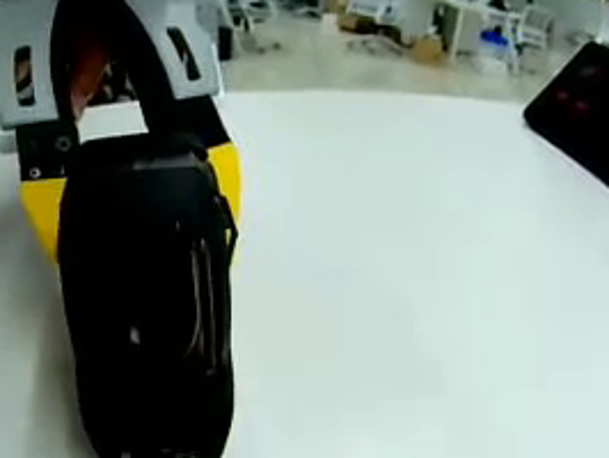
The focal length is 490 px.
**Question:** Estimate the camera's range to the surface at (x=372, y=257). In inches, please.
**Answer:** Around 9.4 inches.

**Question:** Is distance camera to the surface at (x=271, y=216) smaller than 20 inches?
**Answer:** Yes

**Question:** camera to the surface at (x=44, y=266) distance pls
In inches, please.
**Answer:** Somewhere near 8.1 inches.

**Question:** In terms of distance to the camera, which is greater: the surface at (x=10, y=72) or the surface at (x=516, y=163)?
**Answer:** The surface at (x=516, y=163) sits farther back.

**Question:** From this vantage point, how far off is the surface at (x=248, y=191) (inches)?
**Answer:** Maybe 11.2 inches.

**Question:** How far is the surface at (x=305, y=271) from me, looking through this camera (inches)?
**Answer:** Depth: 8.8 inches.

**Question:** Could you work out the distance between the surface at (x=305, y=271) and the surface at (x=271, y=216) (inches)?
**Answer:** My estimate is 1.9 inches.

